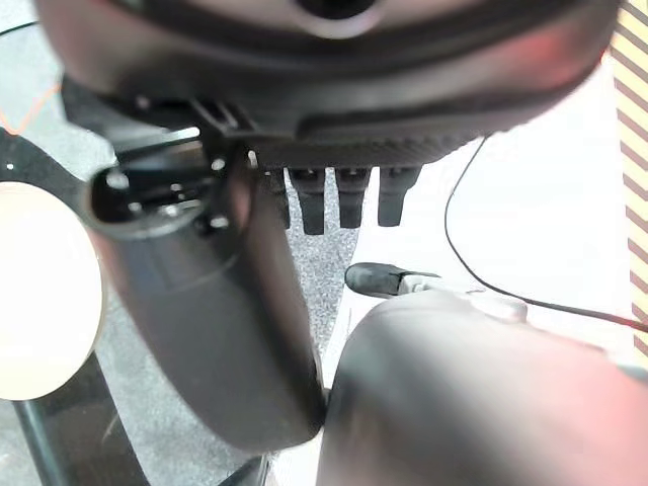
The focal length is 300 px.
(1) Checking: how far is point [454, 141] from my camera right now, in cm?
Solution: about 6.4 cm
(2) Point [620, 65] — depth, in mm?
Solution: about 550 mm
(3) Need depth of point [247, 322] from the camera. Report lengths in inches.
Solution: about 2.7 in
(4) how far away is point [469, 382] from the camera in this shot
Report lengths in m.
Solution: about 0.093 m
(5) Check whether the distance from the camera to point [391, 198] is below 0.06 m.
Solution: no
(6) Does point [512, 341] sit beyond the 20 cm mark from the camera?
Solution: no
